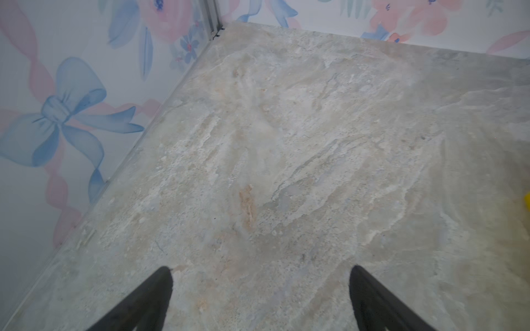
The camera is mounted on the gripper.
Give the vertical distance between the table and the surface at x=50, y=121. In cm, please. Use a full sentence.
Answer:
The surface at x=50, y=121 is 7.3 cm above the table.
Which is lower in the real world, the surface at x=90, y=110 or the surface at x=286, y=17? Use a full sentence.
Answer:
The one that's lower is the surface at x=286, y=17.
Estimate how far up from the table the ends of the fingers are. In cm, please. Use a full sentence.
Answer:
The tool tip's height over the table is 12.5 cm.
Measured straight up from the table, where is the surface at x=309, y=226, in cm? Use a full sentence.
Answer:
Measured up from the table, the surface at x=309, y=226 is at 0.0 cm.
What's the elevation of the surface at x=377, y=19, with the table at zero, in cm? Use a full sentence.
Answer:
Relative to the table, the height of the surface at x=377, y=19 is 2.3 cm.
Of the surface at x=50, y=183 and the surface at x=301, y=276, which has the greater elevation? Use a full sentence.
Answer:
The one that's higher is the surface at x=50, y=183.
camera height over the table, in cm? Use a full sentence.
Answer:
The camera is 23.2 cm above the table.
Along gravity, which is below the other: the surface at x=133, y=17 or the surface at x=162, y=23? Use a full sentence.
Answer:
Of the surface at x=133, y=17 and the surface at x=162, y=23, the surface at x=162, y=23 is lower.
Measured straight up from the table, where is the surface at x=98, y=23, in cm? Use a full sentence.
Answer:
The surface at x=98, y=23 is 11.3 cm above the table.
